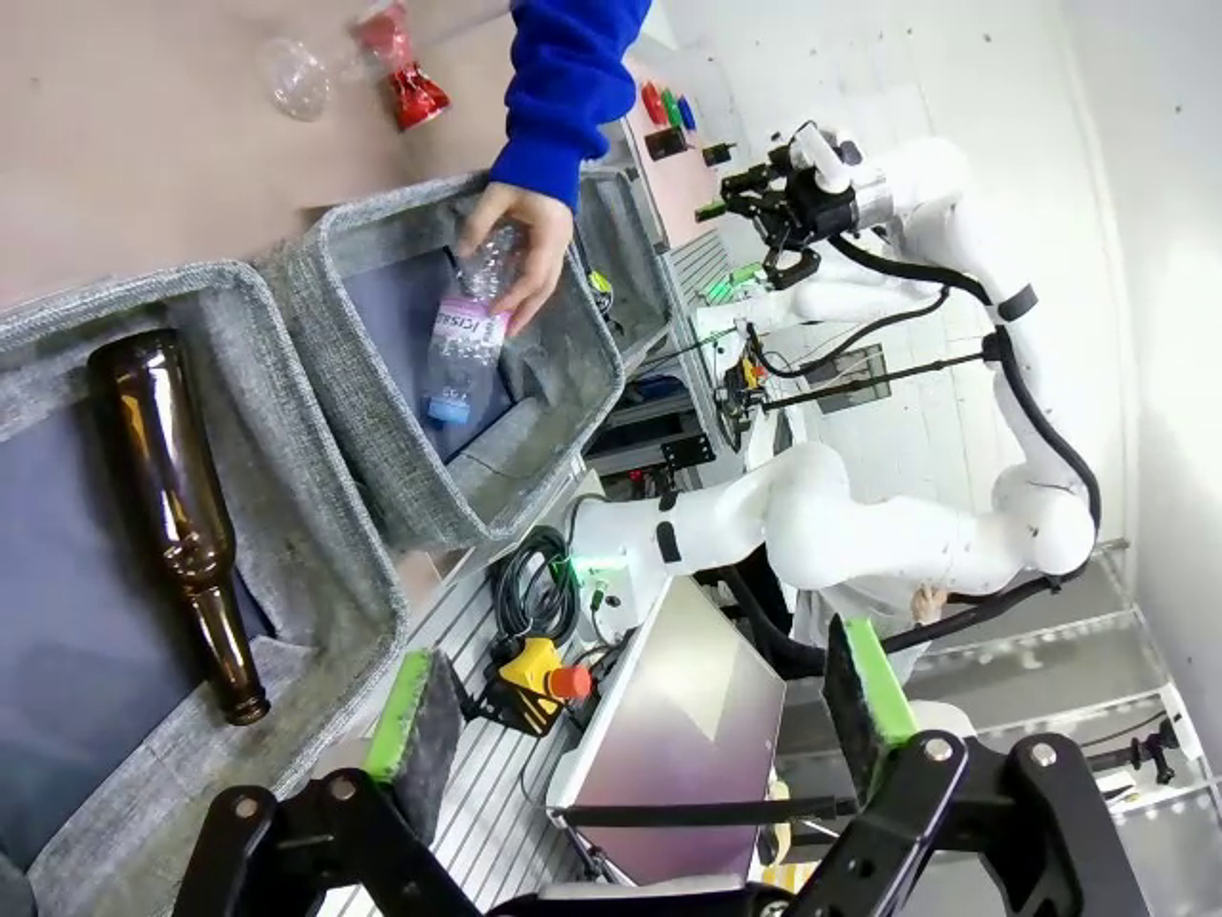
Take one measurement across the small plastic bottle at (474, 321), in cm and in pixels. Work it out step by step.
Real size ≈ 5.6 cm
Edges: (437, 313), (506, 329)
Size in the image = sqrt((506 - 437)^2 + (329 - 313)^2) = 71 px
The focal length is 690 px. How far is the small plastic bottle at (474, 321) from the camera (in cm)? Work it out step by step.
Depth = focal length * real size / size in the image = 690 * 5.6 / 71 = 54.4 cm
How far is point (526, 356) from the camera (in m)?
0.65
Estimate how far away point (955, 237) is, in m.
0.68
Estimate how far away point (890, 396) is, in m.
3.37
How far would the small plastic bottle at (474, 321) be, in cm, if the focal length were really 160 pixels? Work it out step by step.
Depth = focal length * real size / size in the image = 160 * 5.6 / 71 = 12.6 cm
